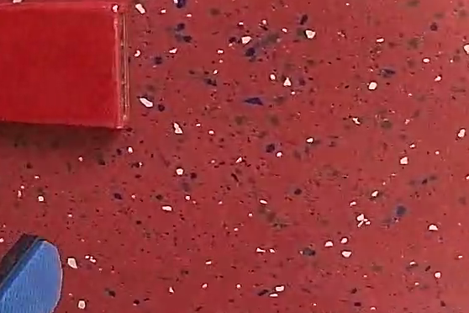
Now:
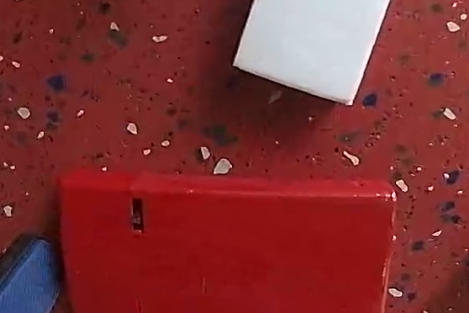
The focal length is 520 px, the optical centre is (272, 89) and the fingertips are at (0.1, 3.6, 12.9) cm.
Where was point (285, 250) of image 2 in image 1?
[42, 52]
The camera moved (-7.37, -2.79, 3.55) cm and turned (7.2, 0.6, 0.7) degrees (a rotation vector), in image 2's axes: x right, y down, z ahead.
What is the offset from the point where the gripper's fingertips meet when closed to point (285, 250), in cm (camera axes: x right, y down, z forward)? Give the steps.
In image 1: (42, 52)
Lens distortion: too large to triangulate
Estimated depth ≈ 11.2 cm
Right of the camera = (x − centre x) × depth ÷ focal length = (285 − 272) × 11.2 ÷ 520 = 0.3 cm
Down from the camera = (y − centre y) × depth ÷ focal length = (250 − 89) × 11.2 ÷ 520 = 3.5 cm
From the fingertips = (right, down, depth) − fingertips = (0.3, 3.5, 11.2) − (0.1, 3.6, 12.9) = (0.2, -0.1, -1.7) cm
Between the fingers? yes
